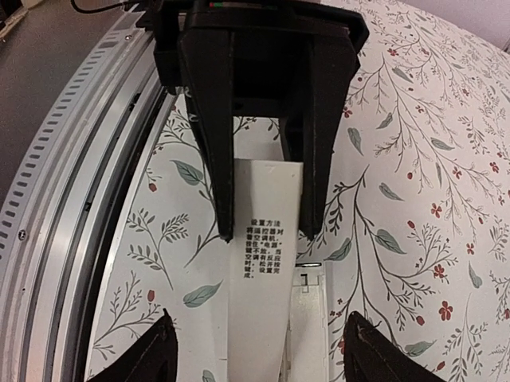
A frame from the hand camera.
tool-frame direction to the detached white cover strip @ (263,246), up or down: Up.
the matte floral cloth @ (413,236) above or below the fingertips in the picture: Above.
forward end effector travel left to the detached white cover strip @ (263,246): 2.5 centimeters.
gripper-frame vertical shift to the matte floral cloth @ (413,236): 3.7 centimeters down.
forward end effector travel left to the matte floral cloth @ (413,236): 10.5 centimeters.
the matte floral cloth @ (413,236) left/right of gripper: Right.
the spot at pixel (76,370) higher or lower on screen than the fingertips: Lower.
